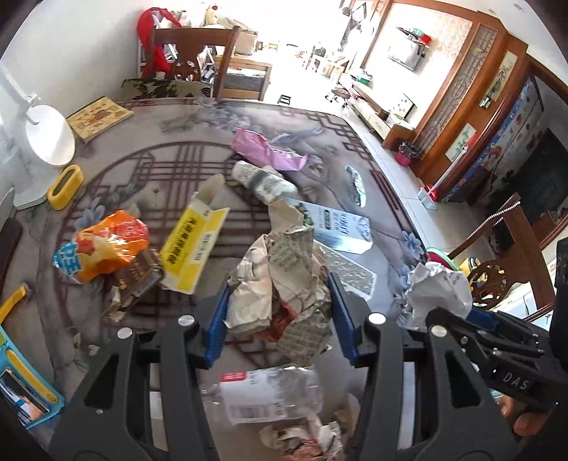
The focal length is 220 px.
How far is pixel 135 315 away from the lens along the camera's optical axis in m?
0.194

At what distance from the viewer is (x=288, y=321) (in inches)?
3.58

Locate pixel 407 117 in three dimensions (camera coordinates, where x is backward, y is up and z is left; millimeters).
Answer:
(-2342, 1417, -1684)

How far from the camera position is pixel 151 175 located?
318 millimetres

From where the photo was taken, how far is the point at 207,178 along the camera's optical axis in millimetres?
344

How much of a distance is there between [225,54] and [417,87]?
2.698 m

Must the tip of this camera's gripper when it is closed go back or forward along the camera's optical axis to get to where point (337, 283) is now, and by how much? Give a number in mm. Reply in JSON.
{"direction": "back", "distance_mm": 31}

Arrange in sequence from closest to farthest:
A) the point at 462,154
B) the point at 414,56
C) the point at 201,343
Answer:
the point at 201,343, the point at 462,154, the point at 414,56

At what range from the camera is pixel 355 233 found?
12.01 inches

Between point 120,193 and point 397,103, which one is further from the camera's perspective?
point 397,103

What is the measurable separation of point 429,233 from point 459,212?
1.091 m

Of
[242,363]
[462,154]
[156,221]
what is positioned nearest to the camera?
[242,363]

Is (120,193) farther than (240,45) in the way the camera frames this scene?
No

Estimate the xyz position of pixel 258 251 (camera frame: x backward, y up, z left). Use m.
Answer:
(-0.109, -0.015, 0.012)

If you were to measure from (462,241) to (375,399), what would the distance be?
2610mm

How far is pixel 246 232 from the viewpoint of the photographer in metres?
0.303

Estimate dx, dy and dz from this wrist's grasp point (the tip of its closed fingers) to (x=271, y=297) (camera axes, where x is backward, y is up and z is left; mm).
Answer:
(42, 3, 5)

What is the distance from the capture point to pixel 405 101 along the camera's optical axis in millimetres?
2298

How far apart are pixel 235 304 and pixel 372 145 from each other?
2.687 metres

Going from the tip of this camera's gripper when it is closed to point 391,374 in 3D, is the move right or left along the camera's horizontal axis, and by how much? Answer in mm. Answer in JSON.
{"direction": "right", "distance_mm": 31}

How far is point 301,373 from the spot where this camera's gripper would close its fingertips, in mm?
104

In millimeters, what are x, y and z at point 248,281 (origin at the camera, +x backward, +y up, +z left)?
(-95, -26, 15)

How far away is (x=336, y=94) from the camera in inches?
113.73

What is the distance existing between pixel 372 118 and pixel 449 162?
1.205m

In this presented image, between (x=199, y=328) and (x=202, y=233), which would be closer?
(x=199, y=328)

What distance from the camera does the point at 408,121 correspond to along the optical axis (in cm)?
233.8

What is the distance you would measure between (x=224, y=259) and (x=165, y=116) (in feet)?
1.316
